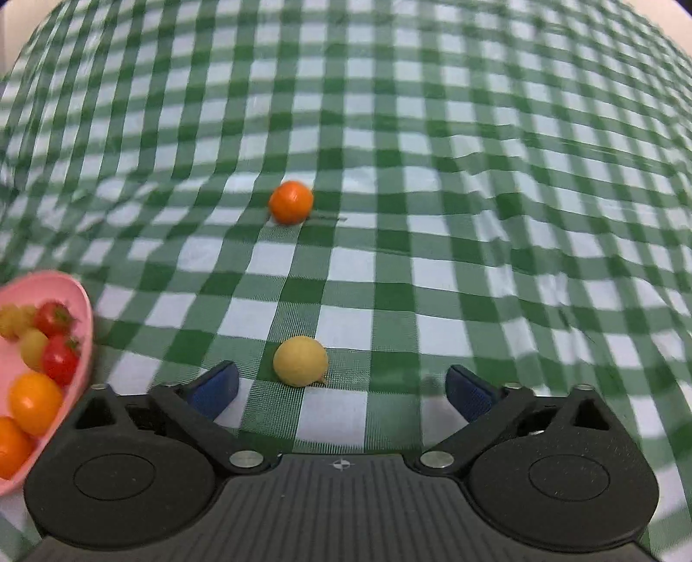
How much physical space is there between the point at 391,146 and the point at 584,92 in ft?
1.060

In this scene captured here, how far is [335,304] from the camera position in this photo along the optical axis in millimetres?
206

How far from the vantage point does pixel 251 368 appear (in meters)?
0.169

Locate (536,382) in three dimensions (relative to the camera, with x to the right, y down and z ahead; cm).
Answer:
(11.1, 5.4, 15.6)

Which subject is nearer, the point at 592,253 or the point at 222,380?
the point at 222,380

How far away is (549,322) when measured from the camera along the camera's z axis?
0.637ft

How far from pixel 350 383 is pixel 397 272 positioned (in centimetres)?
9.6

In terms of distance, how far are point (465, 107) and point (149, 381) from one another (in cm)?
41.5

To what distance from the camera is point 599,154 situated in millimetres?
286

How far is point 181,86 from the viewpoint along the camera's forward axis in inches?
13.02

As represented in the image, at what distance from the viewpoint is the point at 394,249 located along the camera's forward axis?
24.7 cm

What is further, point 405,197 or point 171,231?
point 405,197

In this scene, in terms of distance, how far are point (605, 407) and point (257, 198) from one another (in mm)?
309

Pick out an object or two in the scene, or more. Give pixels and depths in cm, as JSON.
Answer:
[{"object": "yellow tomato", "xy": [299, 362], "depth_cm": 15.6}]

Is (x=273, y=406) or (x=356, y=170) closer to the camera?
(x=273, y=406)

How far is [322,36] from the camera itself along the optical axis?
1.075 feet

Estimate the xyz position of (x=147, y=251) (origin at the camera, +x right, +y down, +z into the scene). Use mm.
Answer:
(-169, -33, 242)

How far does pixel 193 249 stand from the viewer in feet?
0.803
